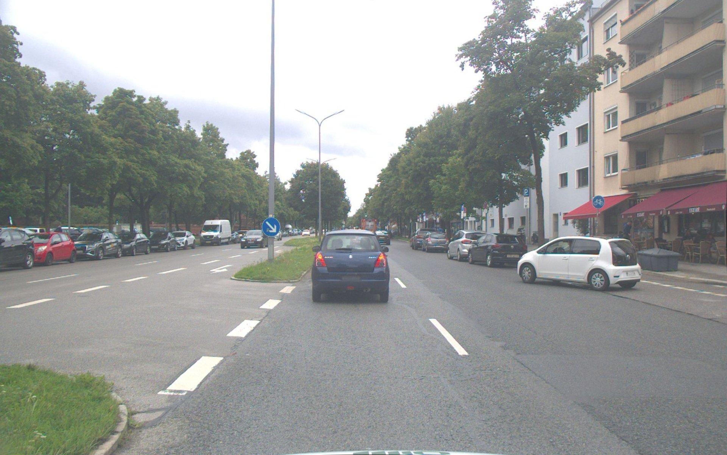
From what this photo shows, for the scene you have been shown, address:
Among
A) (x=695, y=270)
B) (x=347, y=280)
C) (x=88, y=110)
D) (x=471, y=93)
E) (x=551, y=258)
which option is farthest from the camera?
(x=88, y=110)

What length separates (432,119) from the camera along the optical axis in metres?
53.5

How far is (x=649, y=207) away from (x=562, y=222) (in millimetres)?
17374

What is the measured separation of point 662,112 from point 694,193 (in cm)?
592

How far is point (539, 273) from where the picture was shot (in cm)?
1855

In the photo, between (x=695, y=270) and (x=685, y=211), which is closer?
(x=695, y=270)

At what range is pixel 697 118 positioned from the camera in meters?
28.8

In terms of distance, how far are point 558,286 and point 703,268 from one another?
8.86 metres

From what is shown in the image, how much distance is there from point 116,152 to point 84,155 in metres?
2.37

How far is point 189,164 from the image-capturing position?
164ft

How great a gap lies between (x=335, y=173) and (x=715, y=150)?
46.2m

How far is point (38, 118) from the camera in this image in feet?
88.9

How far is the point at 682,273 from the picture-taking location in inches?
827

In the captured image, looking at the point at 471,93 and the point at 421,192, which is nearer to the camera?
the point at 471,93

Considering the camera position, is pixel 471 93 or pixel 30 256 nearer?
pixel 30 256

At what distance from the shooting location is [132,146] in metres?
41.5

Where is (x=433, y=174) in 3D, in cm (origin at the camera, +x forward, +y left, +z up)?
(5220, -548, 403)

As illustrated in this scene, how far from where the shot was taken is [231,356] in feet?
24.5

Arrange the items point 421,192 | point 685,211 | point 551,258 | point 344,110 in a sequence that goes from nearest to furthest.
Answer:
point 551,258 → point 685,211 → point 344,110 → point 421,192

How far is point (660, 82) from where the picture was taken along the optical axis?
33.3 m

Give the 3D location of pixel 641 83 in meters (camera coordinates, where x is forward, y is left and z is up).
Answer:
(33.80, -15.07, 7.38)

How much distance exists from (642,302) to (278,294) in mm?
8417

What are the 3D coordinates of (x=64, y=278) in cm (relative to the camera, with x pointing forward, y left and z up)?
(2018, 1007, -172)
